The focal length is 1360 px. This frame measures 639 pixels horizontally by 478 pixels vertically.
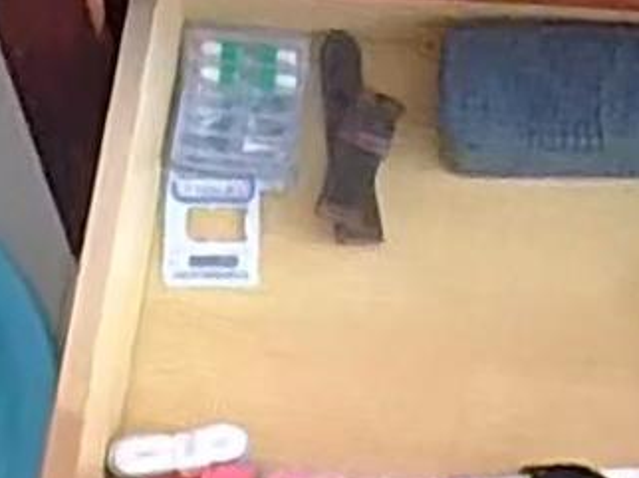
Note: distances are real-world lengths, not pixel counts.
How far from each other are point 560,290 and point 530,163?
2.31 inches

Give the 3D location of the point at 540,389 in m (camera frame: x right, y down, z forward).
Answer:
(0.095, 0.065, 0.580)

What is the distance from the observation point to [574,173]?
598 millimetres

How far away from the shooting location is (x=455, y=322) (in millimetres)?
595

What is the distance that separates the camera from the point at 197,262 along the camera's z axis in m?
0.609

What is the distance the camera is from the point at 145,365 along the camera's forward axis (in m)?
0.583

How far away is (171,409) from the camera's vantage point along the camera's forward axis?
56.9cm

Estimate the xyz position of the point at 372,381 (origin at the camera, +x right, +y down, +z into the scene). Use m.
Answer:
(0.022, 0.061, 0.578)

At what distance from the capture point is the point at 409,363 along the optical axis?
1.915ft

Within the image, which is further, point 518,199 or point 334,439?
point 518,199

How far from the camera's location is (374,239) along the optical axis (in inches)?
24.02

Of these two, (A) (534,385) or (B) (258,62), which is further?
(B) (258,62)

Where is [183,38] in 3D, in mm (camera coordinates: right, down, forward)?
(-64, -95, 653)

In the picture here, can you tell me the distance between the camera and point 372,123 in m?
0.628

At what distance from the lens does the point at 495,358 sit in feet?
1.926

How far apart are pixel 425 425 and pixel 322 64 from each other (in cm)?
18.2

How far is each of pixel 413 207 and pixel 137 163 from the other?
0.413 feet

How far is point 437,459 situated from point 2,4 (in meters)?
0.260

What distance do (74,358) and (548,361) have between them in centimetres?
20.4

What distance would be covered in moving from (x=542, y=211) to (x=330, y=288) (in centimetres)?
10.4
